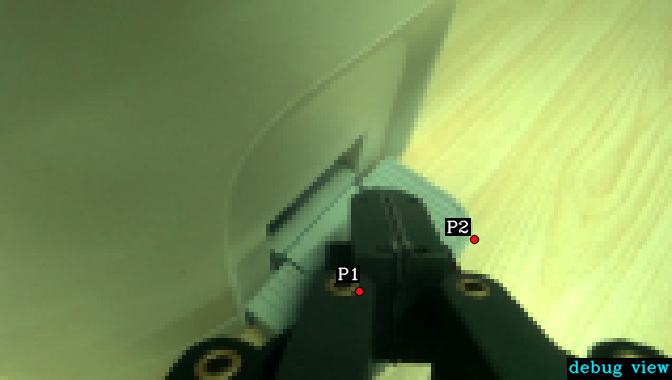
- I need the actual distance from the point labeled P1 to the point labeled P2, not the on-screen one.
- 7.9 centimeters
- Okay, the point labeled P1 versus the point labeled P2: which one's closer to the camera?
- The point labeled P1
